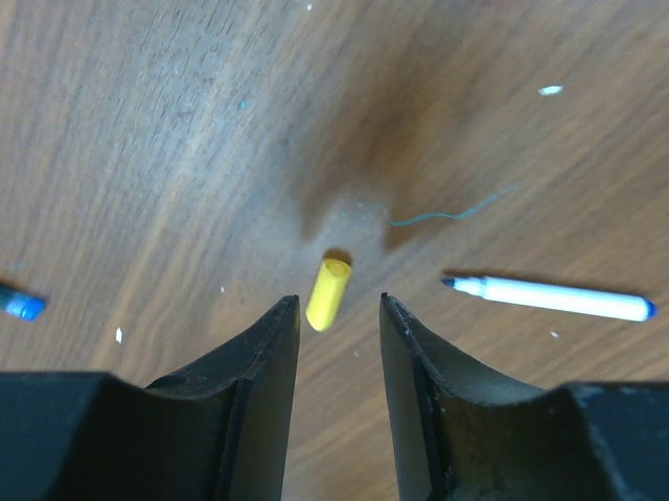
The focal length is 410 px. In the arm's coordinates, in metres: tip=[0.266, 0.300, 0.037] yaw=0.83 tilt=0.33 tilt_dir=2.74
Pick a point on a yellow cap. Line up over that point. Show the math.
Yellow cap: at (336, 271)
Spot straight below the gripper: (345, 274)
Offset right in the picture ≈ -0.004 m
Offset up in the picture ≈ 0.002 m
Picture right, in the arm's axes = (cos(yaw), sin(yaw)) = (cos(0.83), sin(0.83)) = (0.675, 0.738)
Picture up, in the arm's axes = (-sin(yaw), cos(yaw)) = (-0.738, 0.675)
Move = offset right × picture right + offset up × picture up = -0.004 × (0.675, 0.738) + 0.002 × (-0.738, 0.675) = (-0.004, -0.002) m
New position = tip + move = (0.266, 0.300) + (-0.004, -0.002) = (0.262, 0.298) m
Distance to move = √((-0.004)² + (-0.002)²) = 0.004 m
Lined up before the move (within 0.02 m)? 0.004 < 0.02, so yes
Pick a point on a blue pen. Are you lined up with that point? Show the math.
Blue pen: at (24, 307)
Spot straight below the gripper: (345, 274)
Offset right in the picture ≈ -0.148 m
Offset up in the picture ≈ -0.024 m
Picture right, in the arm's axes = (cos(yaw), sin(yaw)) = (cos(0.83), sin(0.83)) = (0.675, 0.738)
Picture up, in the arm's axes = (-sin(yaw), cos(yaw)) = (-0.738, 0.675)
Move = offset right × picture right + offset up × picture up = -0.148 × (0.675, 0.738) + (-0.024) × (-0.738, 0.675) = (-0.082, -0.125) m
New position = tip + move = (0.266, 0.300) + (-0.082, -0.125) = (0.184, 0.175) m
Distance to move = √((-0.082)² + (-0.125)²) = 0.149 m
Lined up (within 0.02 m)? 0.149 ≥ 0.02, so no
